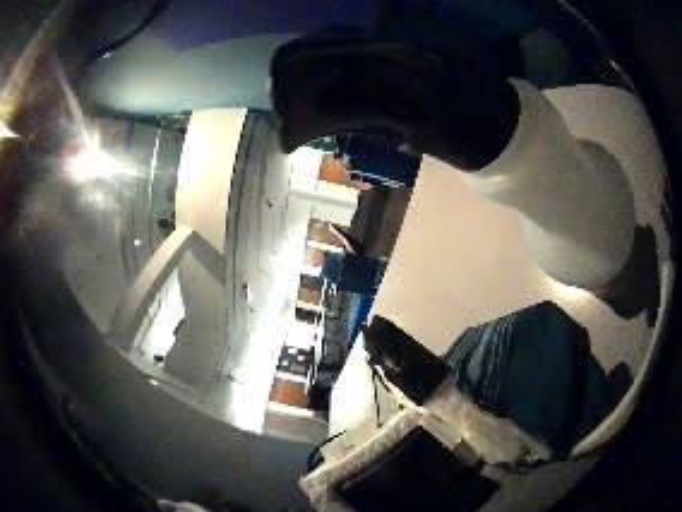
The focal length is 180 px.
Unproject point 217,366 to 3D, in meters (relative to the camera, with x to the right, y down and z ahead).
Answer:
(-3.110, 2.828, 3.601)

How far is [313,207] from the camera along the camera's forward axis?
625.4 cm

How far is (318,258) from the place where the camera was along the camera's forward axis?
21.555ft

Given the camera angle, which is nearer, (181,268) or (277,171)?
(181,268)

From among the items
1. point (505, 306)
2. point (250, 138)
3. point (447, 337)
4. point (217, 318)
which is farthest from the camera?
point (217, 318)

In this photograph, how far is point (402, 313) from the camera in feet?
1.676

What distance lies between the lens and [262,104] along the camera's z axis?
2244mm

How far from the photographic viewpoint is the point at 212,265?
3.494 meters

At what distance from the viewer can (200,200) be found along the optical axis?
123.90 inches

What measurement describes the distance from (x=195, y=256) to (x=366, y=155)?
4.068 metres

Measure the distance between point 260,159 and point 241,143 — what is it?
2.863ft

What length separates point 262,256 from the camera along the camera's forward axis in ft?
17.161

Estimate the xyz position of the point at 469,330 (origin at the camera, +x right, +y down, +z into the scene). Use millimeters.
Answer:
(173, 103, 204)

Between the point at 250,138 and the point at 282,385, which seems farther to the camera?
the point at 282,385

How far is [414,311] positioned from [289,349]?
22.705 feet

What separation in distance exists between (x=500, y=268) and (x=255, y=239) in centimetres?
509.7

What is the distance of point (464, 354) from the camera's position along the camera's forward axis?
0.523 feet

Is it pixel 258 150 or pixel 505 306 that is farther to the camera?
pixel 258 150

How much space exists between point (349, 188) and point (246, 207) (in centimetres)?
355.9

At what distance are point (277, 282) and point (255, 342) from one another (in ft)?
7.490

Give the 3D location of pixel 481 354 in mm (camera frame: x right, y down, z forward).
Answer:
(146, 105, 145)

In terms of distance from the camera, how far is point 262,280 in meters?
5.532

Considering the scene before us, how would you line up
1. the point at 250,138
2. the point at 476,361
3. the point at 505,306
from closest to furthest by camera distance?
the point at 476,361, the point at 505,306, the point at 250,138
